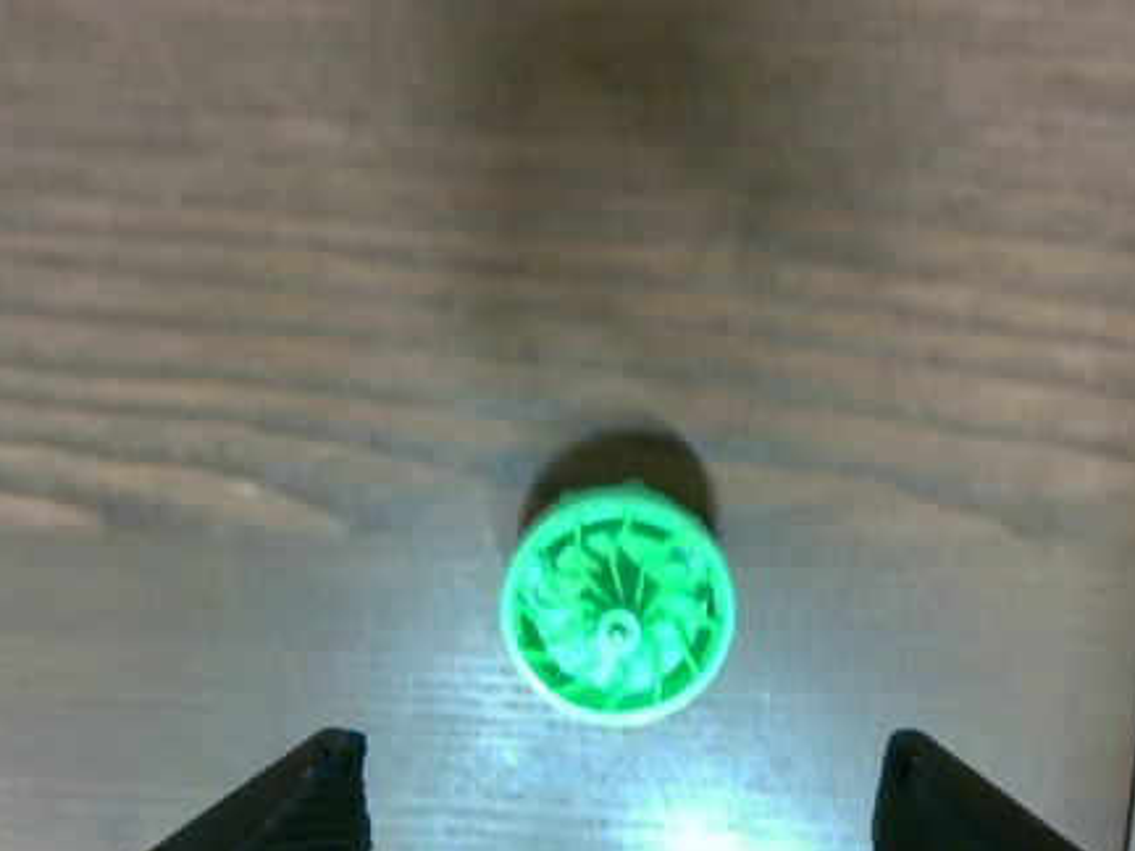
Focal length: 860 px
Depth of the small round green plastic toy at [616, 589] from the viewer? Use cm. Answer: Maybe 18.2cm.
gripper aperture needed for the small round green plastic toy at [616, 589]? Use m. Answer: Close to 0.050m.
